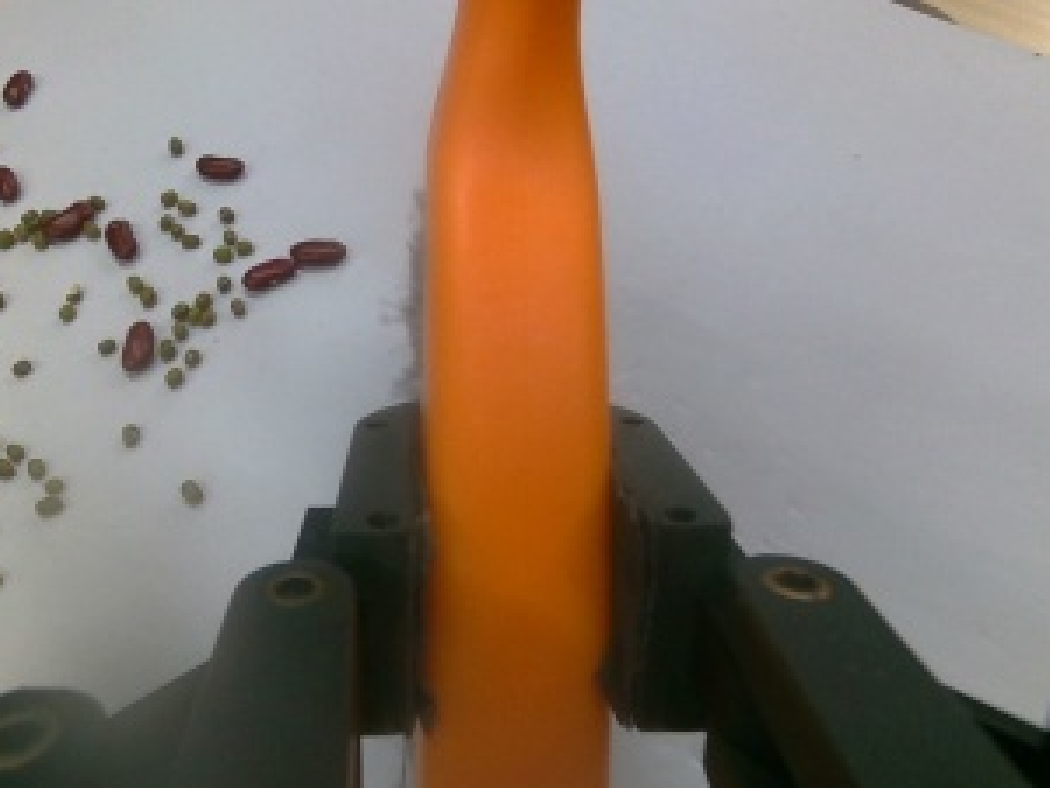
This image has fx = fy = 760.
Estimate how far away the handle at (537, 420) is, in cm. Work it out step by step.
Physical size ~ 2.1 cm
Endpoints: (425, 419), (610, 421)
Apparent size = sqrt((610 - 425)**2 + (421 - 419)**2) = 185 px
Depth = focal length * physical size / apparent size = 760 * 2.1 / 185 = 8.6 cm
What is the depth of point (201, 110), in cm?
25.7
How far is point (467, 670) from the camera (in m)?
0.083
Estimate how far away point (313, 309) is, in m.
0.213
